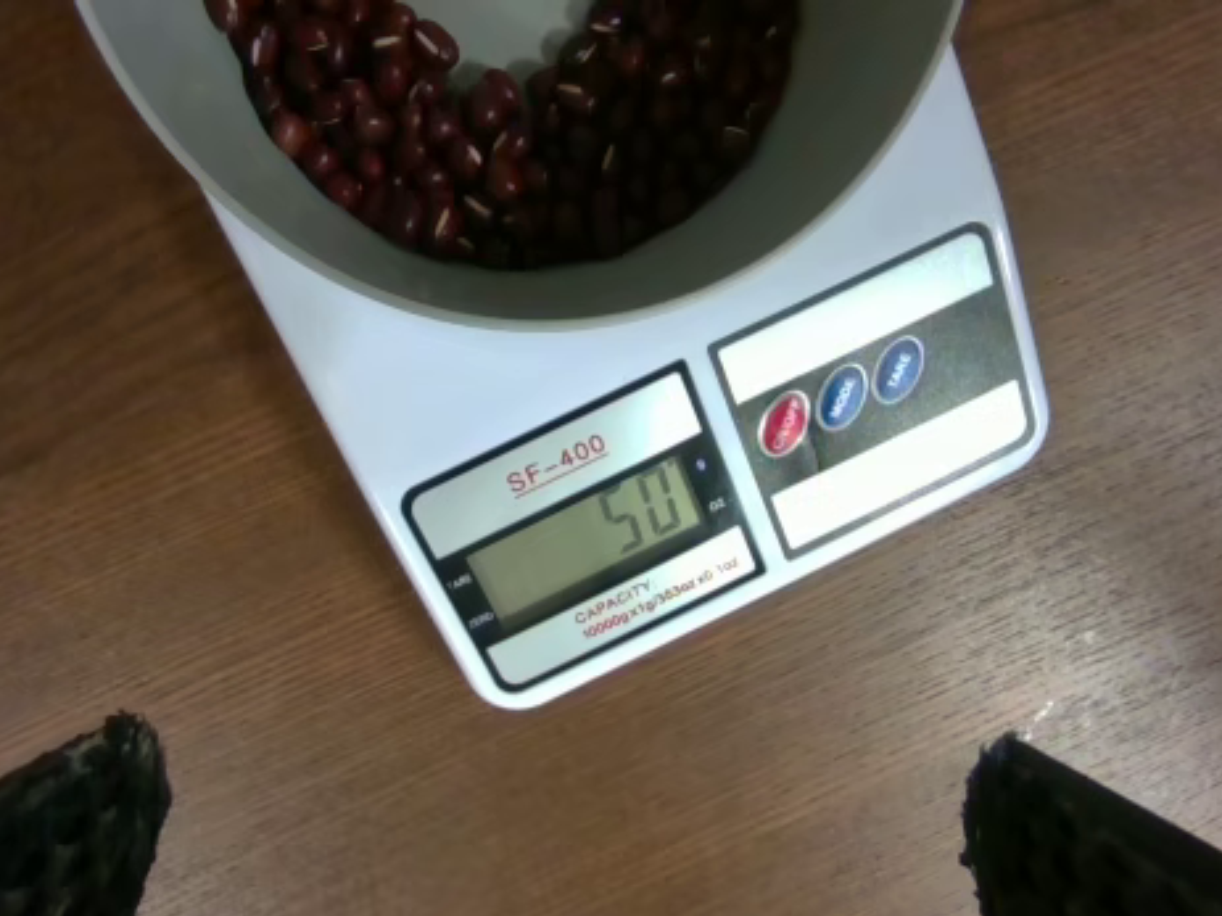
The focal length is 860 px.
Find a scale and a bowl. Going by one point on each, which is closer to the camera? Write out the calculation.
Scale: at (618, 473), depth: about 19.0 cm
Bowl: at (882, 69), depth: about 13.8 cm
Compare the depths: 13.8 < 19.0
Answer: bowl
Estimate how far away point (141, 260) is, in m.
0.19
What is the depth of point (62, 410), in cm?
19.1
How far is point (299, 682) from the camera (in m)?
0.21
